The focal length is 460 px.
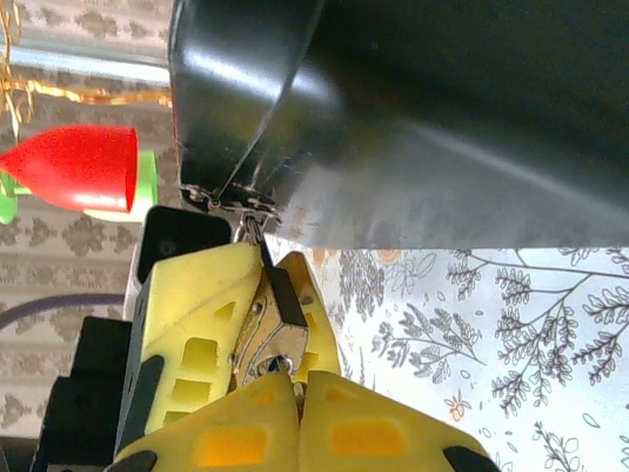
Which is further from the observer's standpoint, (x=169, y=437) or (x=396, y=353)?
(x=396, y=353)

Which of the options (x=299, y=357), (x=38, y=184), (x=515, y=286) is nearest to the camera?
(x=299, y=357)

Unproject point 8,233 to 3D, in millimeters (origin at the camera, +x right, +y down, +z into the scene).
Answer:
(-510, -4, 738)

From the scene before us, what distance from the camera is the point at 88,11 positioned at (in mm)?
698

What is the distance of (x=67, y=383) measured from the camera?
0.16 metres

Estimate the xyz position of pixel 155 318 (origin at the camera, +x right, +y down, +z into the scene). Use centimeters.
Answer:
(-4.2, 2.2, 12.1)

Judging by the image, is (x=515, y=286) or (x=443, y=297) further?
(x=443, y=297)

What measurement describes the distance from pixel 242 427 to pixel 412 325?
0.18 meters

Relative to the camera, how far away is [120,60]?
797 millimetres

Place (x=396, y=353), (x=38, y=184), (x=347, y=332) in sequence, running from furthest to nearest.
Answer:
(x=38, y=184), (x=347, y=332), (x=396, y=353)

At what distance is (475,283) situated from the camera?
194 millimetres

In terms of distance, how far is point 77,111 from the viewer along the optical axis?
0.80 metres

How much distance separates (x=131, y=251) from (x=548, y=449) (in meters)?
0.75

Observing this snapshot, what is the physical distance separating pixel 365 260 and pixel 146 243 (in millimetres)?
151

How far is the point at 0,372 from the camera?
70.5 cm

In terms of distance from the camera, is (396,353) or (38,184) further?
(38,184)

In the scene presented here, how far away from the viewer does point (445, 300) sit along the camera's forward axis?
0.21 meters

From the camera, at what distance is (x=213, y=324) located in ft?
0.40

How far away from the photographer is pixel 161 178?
81.9 centimetres

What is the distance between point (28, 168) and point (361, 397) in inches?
16.18

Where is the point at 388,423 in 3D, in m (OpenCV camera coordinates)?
(0.011, 0.029, 0.072)

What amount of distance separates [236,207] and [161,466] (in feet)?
0.33
